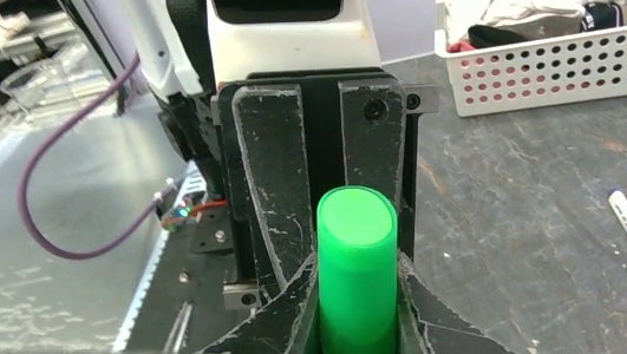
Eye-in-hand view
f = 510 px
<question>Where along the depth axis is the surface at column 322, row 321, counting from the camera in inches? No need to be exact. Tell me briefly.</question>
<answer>Around 4 inches.</answer>
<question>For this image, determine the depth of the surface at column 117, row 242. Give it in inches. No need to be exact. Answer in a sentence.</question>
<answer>Its depth is about 21 inches.</answer>
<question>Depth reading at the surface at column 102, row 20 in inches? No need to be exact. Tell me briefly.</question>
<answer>Maybe 32 inches.</answer>
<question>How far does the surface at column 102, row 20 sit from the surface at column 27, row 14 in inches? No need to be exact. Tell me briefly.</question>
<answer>30 inches</answer>
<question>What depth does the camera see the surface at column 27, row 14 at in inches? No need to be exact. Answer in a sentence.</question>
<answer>I'd say 55 inches.</answer>
